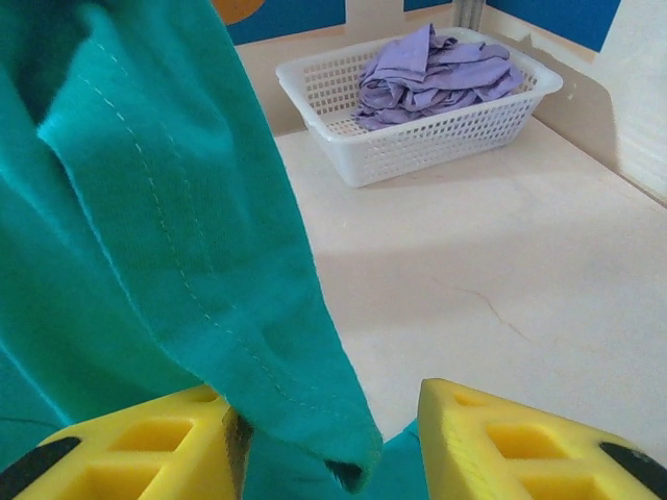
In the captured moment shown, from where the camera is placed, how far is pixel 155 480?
2.14 inches

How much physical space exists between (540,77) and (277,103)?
16.39 inches

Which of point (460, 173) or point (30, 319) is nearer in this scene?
point (30, 319)

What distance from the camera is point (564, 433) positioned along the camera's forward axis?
66mm

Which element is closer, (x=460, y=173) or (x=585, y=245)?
(x=585, y=245)

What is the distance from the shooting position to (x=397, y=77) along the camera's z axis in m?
0.617

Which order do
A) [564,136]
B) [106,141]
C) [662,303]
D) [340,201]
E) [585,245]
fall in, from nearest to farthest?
[106,141] → [662,303] → [585,245] → [340,201] → [564,136]

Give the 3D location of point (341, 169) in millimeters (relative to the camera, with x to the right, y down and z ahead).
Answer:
(13, -108, 547)

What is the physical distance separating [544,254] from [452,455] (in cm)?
46.2

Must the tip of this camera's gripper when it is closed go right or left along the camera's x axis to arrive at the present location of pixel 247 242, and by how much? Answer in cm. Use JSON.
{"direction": "left", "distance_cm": 1.9}

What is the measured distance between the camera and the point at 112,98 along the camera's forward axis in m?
0.066

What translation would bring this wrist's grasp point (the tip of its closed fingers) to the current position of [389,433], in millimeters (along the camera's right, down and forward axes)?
(47, 122, 251)

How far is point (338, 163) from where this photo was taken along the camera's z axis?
0.544 m

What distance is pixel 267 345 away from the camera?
0.266 ft

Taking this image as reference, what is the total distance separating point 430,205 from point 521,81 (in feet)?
0.742

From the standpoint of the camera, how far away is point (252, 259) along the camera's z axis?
0.085 metres

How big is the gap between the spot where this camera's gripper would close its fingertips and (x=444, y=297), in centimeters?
36.5

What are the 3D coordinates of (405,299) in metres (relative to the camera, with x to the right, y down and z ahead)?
(0.080, 0.053, 0.440)

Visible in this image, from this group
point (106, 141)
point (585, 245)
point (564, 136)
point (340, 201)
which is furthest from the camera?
point (564, 136)

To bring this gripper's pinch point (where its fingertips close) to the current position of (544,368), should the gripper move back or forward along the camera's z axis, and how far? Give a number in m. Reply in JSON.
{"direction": "forward", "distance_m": 0.282}

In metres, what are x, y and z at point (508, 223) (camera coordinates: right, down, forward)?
(0.221, -0.033, 0.510)

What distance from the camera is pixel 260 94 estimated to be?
698 millimetres

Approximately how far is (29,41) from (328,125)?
2.088 feet

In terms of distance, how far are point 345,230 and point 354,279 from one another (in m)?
0.080

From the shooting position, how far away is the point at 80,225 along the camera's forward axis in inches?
2.79
